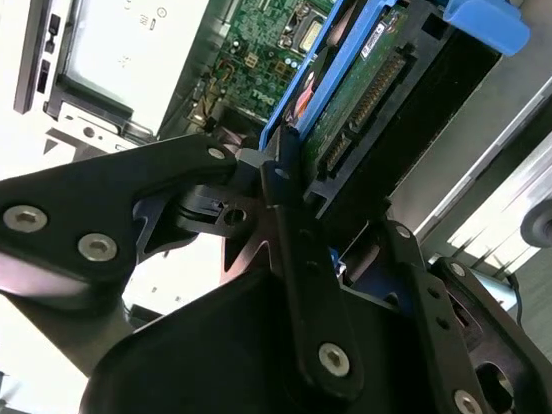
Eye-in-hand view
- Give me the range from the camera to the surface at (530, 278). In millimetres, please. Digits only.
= 1730
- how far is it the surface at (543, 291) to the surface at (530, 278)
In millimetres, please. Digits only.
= 121
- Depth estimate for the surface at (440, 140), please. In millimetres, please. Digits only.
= 408
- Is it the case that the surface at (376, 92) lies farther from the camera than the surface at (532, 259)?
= No
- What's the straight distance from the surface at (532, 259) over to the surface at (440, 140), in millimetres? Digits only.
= 1601
